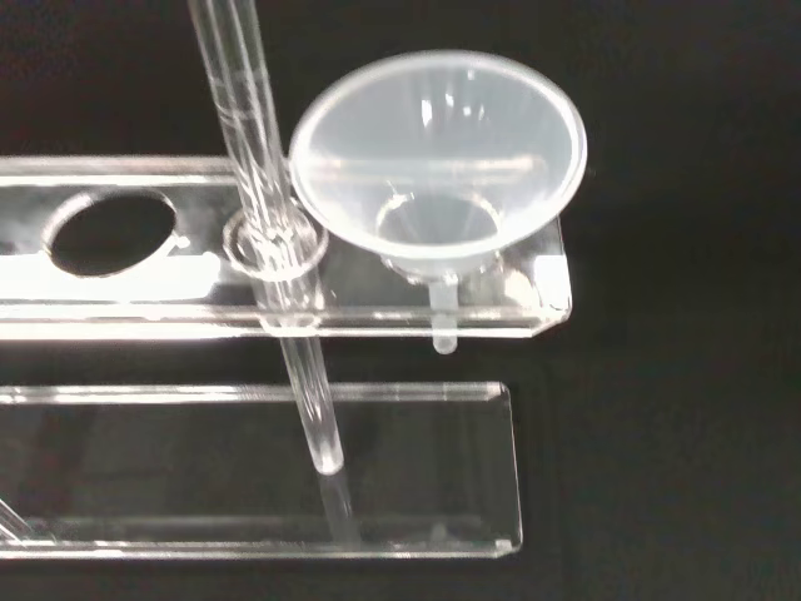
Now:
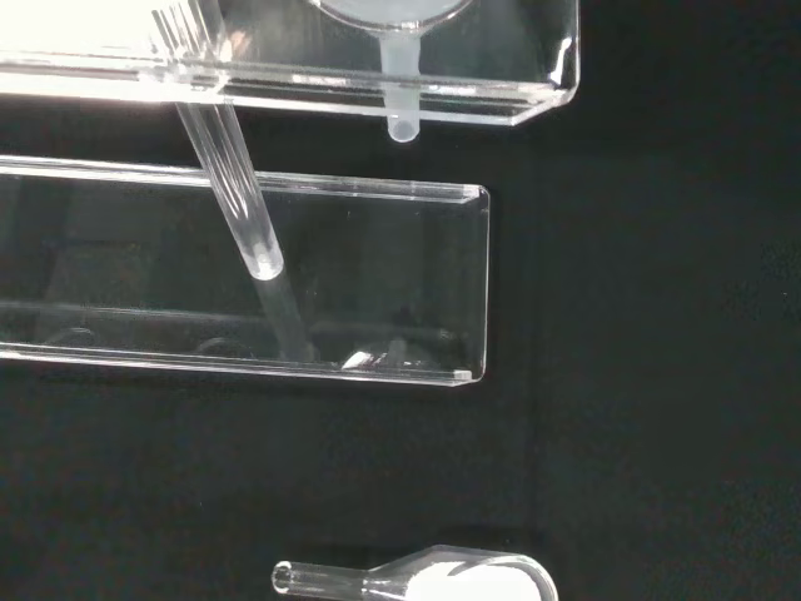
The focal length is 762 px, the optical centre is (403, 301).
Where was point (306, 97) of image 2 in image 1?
[374, 327]
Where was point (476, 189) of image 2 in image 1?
[497, 387]
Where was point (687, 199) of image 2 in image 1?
[675, 384]
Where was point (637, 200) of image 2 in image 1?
[633, 388]
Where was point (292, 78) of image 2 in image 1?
[366, 315]
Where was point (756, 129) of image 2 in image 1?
[723, 323]
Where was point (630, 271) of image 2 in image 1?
[635, 448]
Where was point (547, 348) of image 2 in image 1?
[573, 521]
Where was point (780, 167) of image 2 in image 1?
[749, 352]
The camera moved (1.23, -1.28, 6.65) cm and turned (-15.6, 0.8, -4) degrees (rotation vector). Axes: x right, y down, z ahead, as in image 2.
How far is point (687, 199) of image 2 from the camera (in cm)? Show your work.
Match in image 1: (675, 384)
Lens distortion: small
With the camera's turn undone = (675, 384) rotated by (15.6, -0.8, 4) degrees = (665, 194)
Parallax in x = 665 - 687 = -22 px
Pixels from centre = 665 - 403 = 262 px
Depth = (focal length · move right - pixels from centre · move ahead) / parallax = (762 · 1.23 - 262 · 6.65) / (-22) = (937.26 - 1742.3) / (-22) = -805.04 / (-22) = 36.6 cm
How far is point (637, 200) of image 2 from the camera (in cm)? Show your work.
Match in image 1: (633, 388)
Lens distortion: small
With the camera's turn undone = (633, 388) rotated by (15.6, -0.8, 4) degrees = (623, 195)
Parallax in x = 623 - 637 = -14 px
Pixels from centre = 623 - 403 = 220 px
Depth = (focal length · move right - pixels from centre · move ahead) / parallax = (762 · 1.23 - 220 · 6.65) / (-14) = (937.26 - 1463) / (-14) = -525.74 / (-14) = 37.6 cm
